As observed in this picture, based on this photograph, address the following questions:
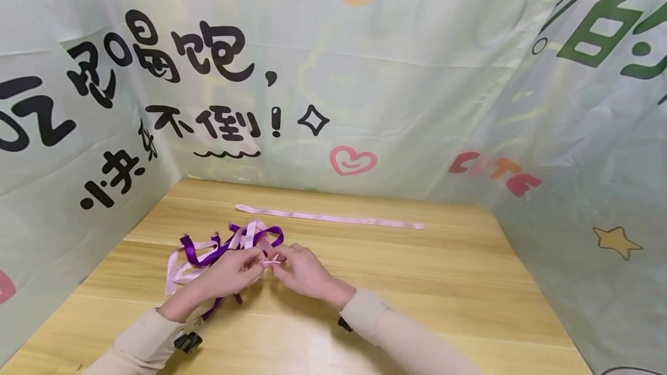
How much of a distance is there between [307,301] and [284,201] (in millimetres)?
320

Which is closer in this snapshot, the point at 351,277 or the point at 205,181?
the point at 351,277

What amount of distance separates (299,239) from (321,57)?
447 millimetres

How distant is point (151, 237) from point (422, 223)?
71.3 centimetres

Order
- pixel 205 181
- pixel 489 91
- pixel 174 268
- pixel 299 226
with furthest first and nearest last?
pixel 205 181 > pixel 299 226 > pixel 174 268 > pixel 489 91

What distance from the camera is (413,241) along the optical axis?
64.4cm

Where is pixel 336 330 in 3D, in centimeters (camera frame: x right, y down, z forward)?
(1.5, 30.6, 47.1)

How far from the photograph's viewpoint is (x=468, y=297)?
0.528 metres

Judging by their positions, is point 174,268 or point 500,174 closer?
point 174,268

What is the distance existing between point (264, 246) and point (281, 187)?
24.0 centimetres

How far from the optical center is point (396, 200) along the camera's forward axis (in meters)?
0.786

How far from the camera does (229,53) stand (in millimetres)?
456

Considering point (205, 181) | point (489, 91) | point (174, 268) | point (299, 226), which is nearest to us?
point (489, 91)

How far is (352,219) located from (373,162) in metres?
0.189

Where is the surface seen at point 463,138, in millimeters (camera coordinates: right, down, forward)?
(317, -130, 578)

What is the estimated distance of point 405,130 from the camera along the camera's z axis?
21.91 inches

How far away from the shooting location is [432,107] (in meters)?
0.517

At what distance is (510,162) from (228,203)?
76.3cm

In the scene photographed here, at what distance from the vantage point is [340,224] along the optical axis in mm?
671

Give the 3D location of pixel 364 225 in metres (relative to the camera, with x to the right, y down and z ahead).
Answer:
(0.098, 0.117, 0.677)

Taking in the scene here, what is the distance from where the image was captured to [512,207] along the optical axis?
687mm

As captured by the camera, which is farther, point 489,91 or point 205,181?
point 205,181

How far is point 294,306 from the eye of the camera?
49.8 cm
